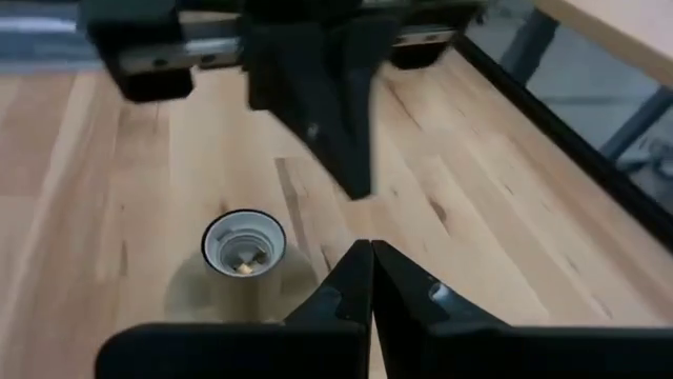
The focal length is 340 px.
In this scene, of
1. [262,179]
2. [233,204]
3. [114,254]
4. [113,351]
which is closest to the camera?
[113,351]

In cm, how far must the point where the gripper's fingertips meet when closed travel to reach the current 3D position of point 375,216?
17.6

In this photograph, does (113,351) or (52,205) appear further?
(52,205)

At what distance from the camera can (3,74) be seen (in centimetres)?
31.4

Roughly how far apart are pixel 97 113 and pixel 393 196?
0.913 feet

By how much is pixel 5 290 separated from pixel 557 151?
519 millimetres

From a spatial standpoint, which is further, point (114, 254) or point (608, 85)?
point (608, 85)

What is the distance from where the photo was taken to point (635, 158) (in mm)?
1738

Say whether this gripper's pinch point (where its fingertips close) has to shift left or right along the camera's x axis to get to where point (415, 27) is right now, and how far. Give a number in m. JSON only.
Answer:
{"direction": "right", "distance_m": 0.032}

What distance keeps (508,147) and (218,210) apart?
0.327 meters

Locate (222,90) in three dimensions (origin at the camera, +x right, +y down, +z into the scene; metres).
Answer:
(-0.124, -0.108, 0.363)

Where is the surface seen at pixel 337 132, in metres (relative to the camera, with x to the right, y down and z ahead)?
(0.000, -0.025, 0.146)

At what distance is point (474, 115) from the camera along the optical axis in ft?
1.408

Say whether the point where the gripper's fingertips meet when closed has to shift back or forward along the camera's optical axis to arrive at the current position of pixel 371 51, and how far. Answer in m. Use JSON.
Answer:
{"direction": "forward", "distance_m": 0.047}

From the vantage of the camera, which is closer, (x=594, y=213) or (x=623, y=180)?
(x=594, y=213)

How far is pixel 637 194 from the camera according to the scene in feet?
1.187

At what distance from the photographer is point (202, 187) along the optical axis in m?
0.269

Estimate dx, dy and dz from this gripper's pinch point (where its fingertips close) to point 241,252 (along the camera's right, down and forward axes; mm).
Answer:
(-59, 13, 62)

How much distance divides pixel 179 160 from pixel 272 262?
0.166m

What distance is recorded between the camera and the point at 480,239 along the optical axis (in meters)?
0.288

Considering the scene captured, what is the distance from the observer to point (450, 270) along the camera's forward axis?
261 mm

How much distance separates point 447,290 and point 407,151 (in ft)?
0.962

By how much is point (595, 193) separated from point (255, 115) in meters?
0.375

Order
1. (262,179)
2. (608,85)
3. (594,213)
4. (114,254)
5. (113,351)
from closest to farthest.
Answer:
1. (113,351)
2. (114,254)
3. (262,179)
4. (594,213)
5. (608,85)

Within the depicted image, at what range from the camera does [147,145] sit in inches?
11.38

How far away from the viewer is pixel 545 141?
16.48 inches

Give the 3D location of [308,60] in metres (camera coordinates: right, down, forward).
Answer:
(-0.013, -0.056, 0.146)
